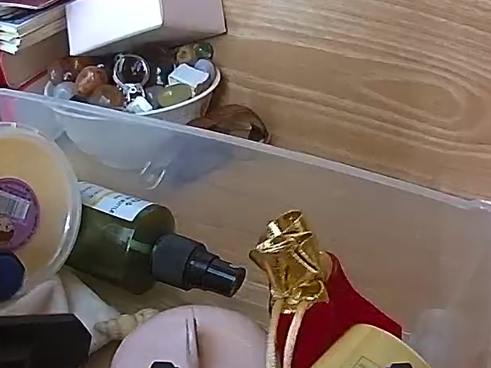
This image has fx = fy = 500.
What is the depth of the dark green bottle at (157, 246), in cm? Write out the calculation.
True size ≈ 3.8 cm
Opposite edges: (143, 293), (169, 210)
Size in pixels = √((169 − 143)² + (293 − 210)²) = 87 px
Distance = focal length × true size ÷ size in pixels = 500 × 3.8 ÷ 87 = 21.8 cm
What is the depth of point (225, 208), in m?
0.214
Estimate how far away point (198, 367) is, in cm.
15.1
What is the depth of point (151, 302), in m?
0.215
